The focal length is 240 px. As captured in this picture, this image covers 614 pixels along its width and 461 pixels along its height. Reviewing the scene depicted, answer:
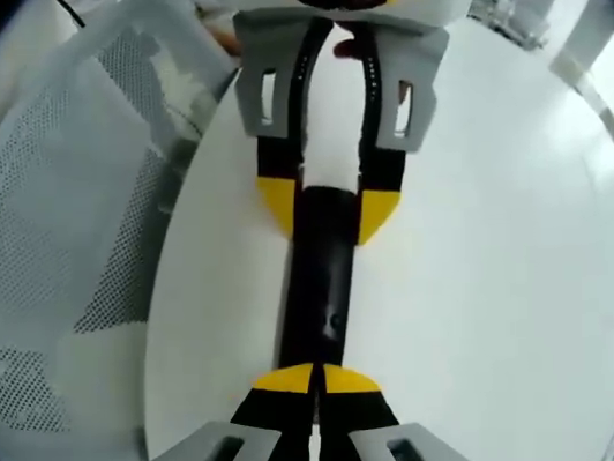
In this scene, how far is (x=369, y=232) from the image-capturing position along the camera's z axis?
13.8 centimetres

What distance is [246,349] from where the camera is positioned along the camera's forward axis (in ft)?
0.462

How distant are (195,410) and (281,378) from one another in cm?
10.8

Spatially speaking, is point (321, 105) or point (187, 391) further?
point (321, 105)

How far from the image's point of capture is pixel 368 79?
9.4 cm

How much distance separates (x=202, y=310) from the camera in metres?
0.149

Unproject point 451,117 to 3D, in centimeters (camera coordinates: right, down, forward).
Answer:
(14.8, -12.0, 20.2)

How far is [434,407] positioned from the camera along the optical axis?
0.123m

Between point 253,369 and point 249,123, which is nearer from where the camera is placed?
point 249,123

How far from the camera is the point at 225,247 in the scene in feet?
0.531

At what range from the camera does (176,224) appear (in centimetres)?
16.8

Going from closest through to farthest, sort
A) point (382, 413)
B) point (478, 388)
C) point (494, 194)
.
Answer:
point (382, 413)
point (478, 388)
point (494, 194)

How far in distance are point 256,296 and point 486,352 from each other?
178 millimetres

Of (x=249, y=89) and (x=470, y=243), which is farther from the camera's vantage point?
(x=470, y=243)

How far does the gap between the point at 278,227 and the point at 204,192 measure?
66 millimetres

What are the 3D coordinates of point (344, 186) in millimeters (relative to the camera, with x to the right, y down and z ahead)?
(27, -32, 175)

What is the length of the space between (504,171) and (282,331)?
252mm

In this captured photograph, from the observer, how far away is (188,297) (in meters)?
0.151

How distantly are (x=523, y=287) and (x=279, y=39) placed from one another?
0.247m

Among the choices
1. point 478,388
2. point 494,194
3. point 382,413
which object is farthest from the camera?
point 494,194

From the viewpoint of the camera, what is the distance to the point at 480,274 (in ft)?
0.499

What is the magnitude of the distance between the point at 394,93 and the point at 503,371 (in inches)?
8.49

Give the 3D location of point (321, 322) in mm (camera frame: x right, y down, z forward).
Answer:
(8, 50, 127)
